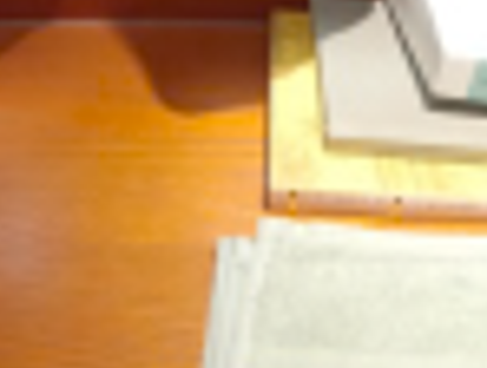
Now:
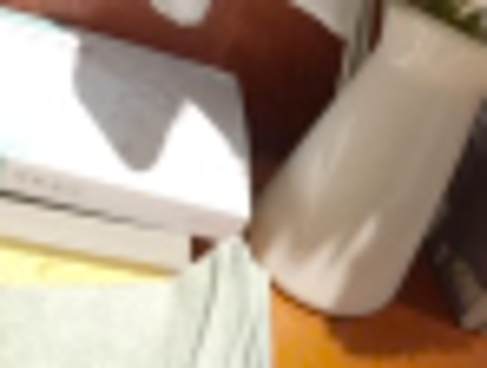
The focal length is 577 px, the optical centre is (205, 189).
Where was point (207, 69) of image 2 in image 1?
out of view
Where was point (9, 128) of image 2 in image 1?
out of view
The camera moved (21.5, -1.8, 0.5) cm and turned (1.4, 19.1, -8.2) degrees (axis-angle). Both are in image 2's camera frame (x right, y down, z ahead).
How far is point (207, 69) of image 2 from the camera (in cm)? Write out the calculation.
Same point in image 1: out of view, so can't triangulate
Depth ~ 45.8 cm
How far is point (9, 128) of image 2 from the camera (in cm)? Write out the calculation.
Same point in image 1: out of view, so can't triangulate
Depth ~ 33.8 cm
